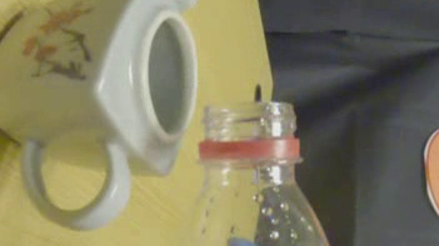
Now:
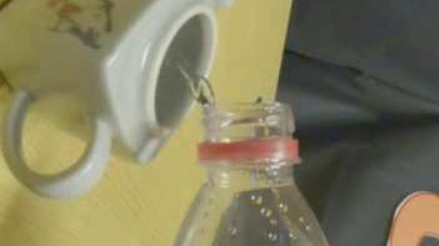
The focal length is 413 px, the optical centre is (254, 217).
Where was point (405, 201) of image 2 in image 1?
[431, 141]
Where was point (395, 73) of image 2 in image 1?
[375, 21]
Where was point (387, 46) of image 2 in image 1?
out of view
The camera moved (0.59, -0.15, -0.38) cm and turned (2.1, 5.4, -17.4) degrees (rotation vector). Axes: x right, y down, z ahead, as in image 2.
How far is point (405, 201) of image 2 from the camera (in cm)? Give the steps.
Same point in image 1: (431, 141)
Lens distortion: too large to triangulate
Depth ≈ 81.1 cm
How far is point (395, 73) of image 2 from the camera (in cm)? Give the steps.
Same point in image 1: (375, 21)
Lens distortion: too large to triangulate
Depth ≈ 86.4 cm
